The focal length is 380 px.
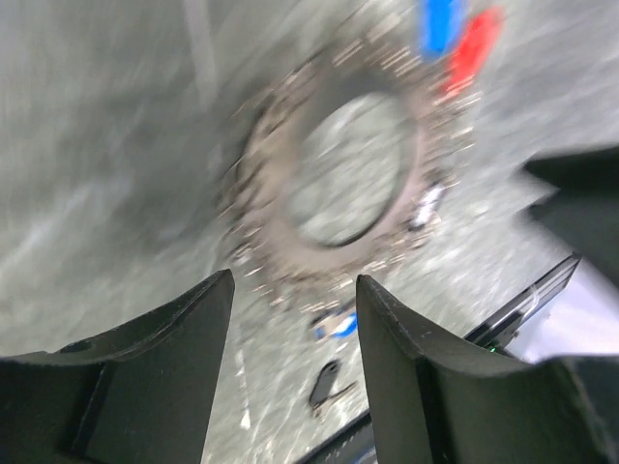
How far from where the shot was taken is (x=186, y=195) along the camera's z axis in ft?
0.504

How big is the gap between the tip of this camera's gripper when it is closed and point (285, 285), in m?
0.071

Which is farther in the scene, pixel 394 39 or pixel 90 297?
pixel 394 39

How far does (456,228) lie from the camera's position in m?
0.315

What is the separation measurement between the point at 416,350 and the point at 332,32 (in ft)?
0.446

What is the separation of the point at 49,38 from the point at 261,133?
0.255 ft

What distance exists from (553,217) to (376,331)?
124 mm

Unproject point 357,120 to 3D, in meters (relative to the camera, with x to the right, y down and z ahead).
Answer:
(0.025, -0.057, 0.190)

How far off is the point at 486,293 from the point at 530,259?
0.097 m

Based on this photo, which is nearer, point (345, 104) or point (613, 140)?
point (345, 104)

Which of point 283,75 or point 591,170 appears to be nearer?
point 283,75

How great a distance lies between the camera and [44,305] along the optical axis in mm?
140

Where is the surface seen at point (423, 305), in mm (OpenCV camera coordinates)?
(107, 67, 352)

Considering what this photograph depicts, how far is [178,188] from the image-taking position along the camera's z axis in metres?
0.150

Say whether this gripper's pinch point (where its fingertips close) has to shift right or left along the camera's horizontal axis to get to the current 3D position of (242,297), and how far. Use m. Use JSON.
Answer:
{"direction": "left", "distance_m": 0.029}

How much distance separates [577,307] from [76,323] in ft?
2.707

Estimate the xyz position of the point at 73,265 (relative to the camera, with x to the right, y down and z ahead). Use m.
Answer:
(-0.087, 0.011, 0.139)

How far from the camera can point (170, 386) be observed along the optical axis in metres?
0.085

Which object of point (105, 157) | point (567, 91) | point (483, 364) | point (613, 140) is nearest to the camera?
point (483, 364)

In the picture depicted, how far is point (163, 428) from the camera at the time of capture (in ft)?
0.269

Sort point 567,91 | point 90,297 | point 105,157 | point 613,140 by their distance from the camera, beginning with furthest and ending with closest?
point 613,140 → point 567,91 → point 90,297 → point 105,157

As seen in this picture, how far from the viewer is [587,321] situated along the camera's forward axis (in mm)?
702

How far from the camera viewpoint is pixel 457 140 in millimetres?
254

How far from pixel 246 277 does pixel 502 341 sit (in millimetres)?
508

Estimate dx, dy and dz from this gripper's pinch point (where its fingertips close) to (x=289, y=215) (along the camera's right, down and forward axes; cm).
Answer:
(-0.4, -2.8, 4.4)

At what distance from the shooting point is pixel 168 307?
102 mm

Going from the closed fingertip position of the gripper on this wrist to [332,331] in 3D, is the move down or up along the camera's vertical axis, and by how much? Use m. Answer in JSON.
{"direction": "down", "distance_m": 0.052}
